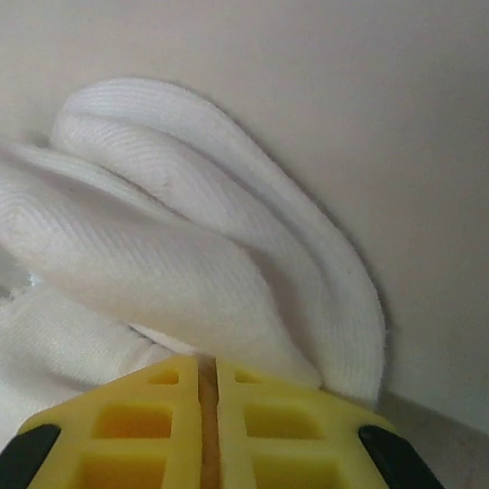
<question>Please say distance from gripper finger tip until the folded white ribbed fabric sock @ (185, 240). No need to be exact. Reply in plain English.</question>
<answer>I estimate 4 cm.</answer>
